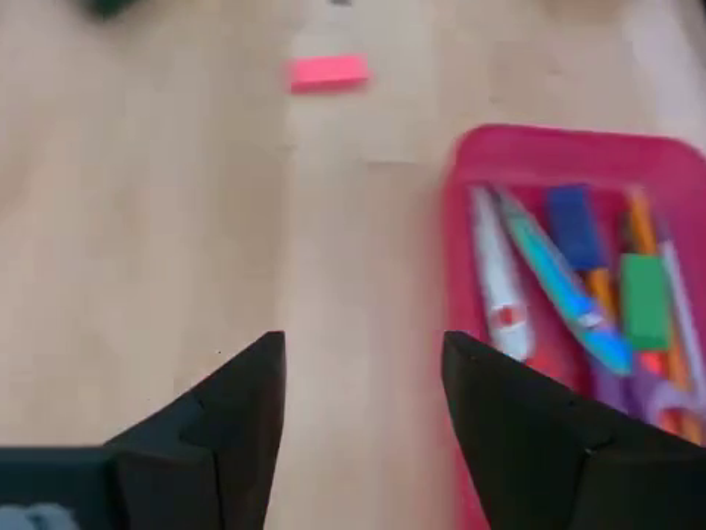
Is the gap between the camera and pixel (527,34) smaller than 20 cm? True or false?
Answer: False
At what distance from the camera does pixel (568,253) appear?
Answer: ~26.1 cm
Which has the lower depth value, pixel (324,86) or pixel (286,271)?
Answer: Pixel (286,271)
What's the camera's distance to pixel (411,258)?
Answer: ~25.9 cm
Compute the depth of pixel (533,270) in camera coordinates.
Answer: ~26.0 cm
